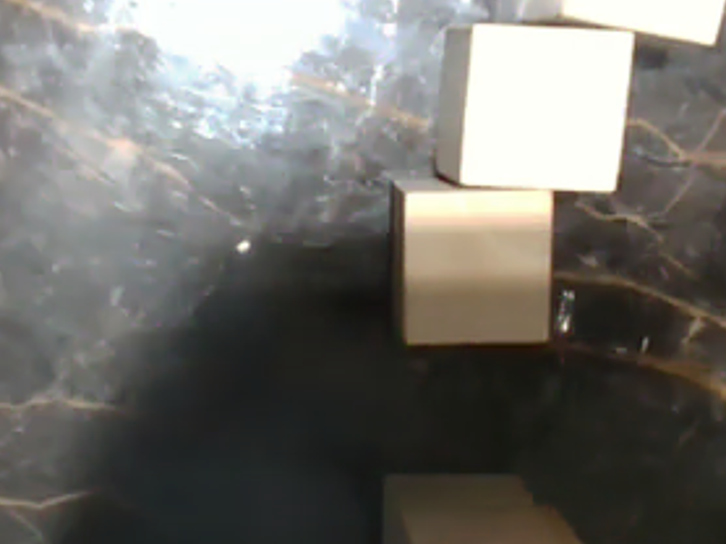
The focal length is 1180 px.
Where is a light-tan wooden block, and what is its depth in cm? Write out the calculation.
Pixel: (471, 234)
Opposite edges: (395, 261), (549, 261)
Span in pixels = 549 - 395 = 154 px
Actual span ≈ 2.9 cm
Distance = focal length · actual span / span in pixels = 1180 · 2.9 / 154 = 22.2 cm
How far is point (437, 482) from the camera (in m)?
0.23
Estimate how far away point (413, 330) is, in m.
0.23
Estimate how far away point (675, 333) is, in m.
0.26
